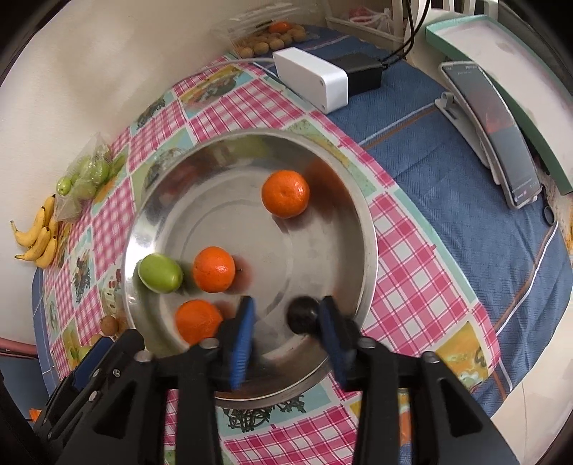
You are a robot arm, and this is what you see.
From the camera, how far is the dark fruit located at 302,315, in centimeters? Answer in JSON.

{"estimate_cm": 13.0}

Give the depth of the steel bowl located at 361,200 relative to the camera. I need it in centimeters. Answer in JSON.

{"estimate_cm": 13.5}

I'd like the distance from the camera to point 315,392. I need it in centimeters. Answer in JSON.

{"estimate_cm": 13.8}

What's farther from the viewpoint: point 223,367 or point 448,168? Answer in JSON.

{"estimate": "point 448,168"}

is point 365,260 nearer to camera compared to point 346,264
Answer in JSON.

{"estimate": true}

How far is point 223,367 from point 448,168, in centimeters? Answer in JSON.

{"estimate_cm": 22.8}

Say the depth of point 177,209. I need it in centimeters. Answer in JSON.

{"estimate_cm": 21.1}

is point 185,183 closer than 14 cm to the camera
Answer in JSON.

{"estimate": false}

